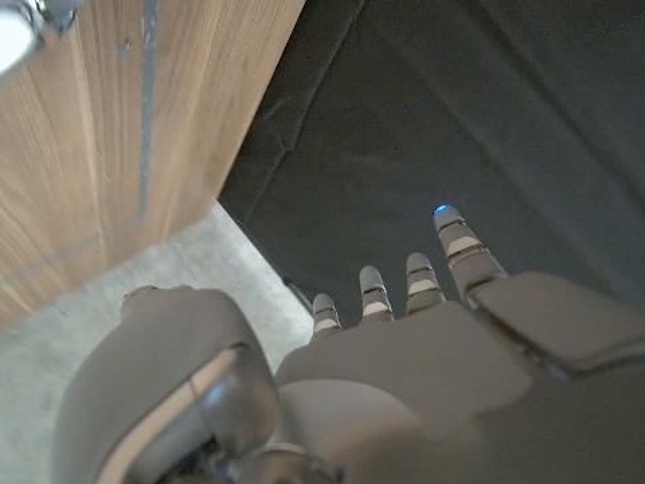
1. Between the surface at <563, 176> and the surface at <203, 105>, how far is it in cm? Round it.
47 cm.
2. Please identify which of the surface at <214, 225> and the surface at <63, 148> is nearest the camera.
The surface at <63, 148>.
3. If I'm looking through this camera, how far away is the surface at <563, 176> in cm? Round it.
36 cm.
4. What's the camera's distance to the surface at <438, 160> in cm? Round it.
44 cm.
